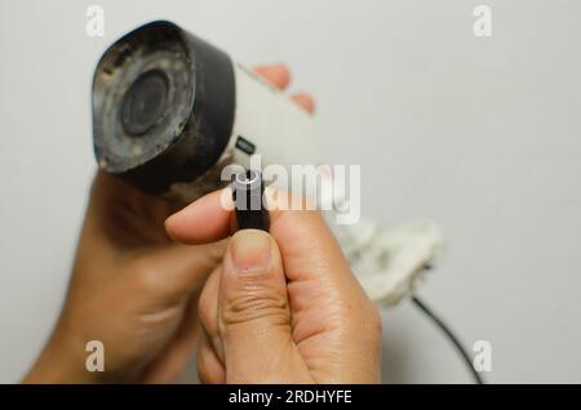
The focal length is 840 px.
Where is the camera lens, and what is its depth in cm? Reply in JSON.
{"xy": [145, 102], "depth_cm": 31.7}
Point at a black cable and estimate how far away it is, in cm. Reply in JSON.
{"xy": [451, 338], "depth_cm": 41.4}
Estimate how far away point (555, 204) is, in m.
0.41
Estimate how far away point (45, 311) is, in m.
0.41
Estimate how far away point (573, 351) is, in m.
0.41
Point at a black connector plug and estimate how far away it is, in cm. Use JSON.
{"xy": [249, 201], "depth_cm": 28.5}
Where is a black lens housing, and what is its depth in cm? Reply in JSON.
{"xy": [162, 107], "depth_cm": 30.9}
